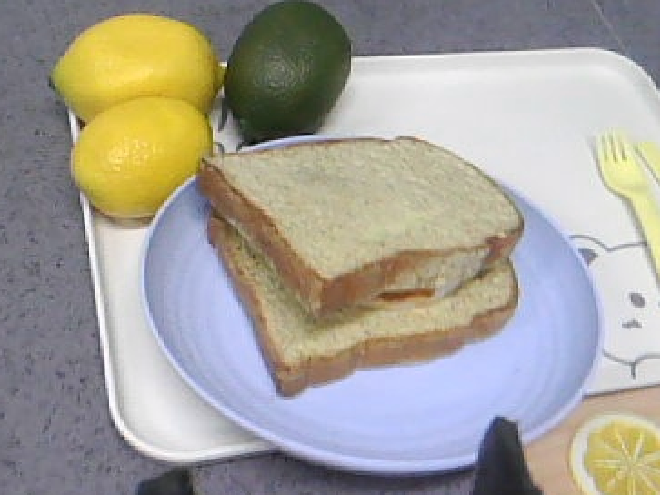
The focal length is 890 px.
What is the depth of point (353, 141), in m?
0.466
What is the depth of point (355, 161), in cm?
45.0
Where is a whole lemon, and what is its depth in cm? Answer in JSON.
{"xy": [144, 146], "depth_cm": 44.4}
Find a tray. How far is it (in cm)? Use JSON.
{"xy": [524, 115], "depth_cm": 58.1}
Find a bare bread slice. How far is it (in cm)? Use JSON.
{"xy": [362, 221], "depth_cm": 40.4}
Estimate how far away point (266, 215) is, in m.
0.396
